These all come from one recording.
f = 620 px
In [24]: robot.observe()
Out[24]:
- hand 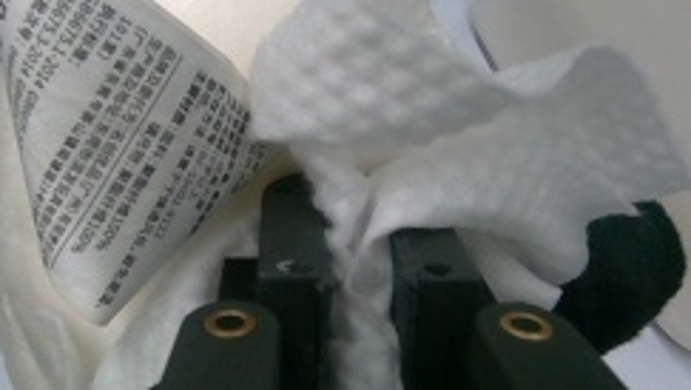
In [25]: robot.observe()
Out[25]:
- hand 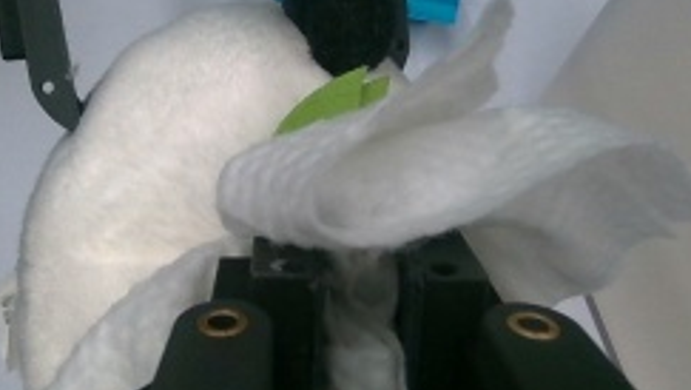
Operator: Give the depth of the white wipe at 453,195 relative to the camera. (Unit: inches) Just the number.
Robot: 3.4
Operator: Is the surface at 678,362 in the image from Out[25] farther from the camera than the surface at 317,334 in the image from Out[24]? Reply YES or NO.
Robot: YES
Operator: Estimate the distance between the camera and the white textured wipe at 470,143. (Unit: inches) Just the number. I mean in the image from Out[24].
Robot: 3.7
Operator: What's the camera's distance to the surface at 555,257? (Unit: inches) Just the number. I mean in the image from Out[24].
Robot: 4.2
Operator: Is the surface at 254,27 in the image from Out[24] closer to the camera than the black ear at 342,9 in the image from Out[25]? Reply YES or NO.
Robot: YES
